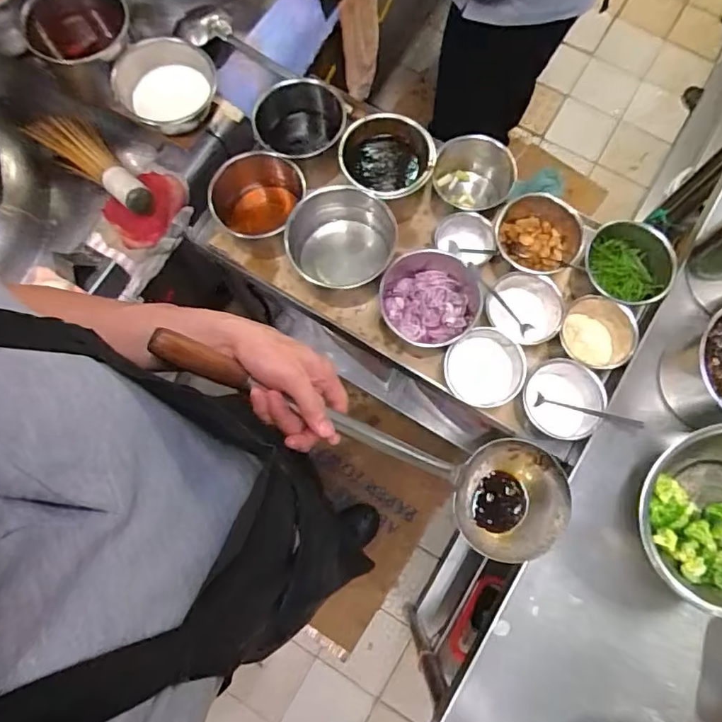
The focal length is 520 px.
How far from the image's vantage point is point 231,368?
489 millimetres

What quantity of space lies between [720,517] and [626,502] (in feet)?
0.367

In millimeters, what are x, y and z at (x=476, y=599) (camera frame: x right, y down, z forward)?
(219, 453, 981)

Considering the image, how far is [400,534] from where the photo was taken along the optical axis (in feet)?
4.800

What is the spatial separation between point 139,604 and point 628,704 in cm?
70.9

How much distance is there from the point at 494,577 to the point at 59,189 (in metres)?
1.104

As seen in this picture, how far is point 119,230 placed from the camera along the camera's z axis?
2.857 ft

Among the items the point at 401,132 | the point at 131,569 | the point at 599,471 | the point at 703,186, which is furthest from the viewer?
the point at 703,186

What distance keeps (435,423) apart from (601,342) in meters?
0.562

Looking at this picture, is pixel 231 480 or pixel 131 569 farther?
pixel 231 480

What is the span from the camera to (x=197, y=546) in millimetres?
346

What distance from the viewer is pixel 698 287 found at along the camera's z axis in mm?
806

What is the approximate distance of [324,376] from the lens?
0.526 m

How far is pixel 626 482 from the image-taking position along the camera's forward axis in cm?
74.1

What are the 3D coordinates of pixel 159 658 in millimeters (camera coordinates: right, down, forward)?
(-109, 161, 281)

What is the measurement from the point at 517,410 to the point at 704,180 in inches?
28.31

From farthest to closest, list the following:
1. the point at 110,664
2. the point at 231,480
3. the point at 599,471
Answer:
1. the point at 599,471
2. the point at 231,480
3. the point at 110,664

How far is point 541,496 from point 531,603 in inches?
7.03

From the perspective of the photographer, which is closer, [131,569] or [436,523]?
[131,569]

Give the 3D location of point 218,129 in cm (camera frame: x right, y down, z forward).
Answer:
(-26.0, -42.2, 94.6)

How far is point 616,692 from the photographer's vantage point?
0.694 metres

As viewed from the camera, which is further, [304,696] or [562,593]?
[304,696]

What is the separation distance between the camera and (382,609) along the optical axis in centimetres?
146.1
